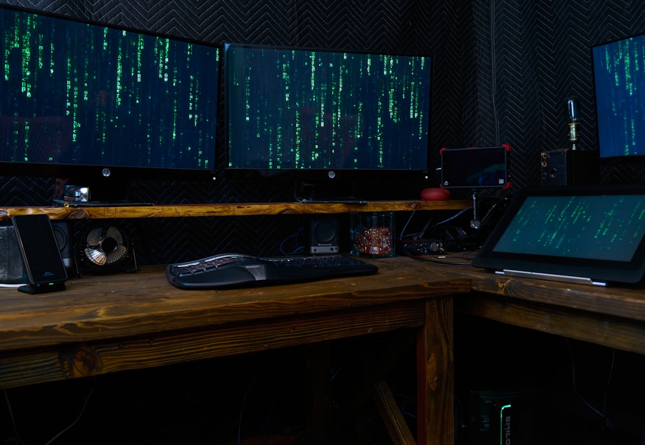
Prompt: From where this photo was taken, how far away is the small black box at (569, 167)?
Response: That's 182 cm.

Prompt: Depth check: which is nearer the camera, the computer monitor at (326, 115) or the black ergonomic keyboard at (262, 271)?
Response: the black ergonomic keyboard

Prompt: Which one is deeper in the image, the monitor stand at (326, 193) or the black rectangular object at (39, 254)?
Response: Probably the monitor stand.

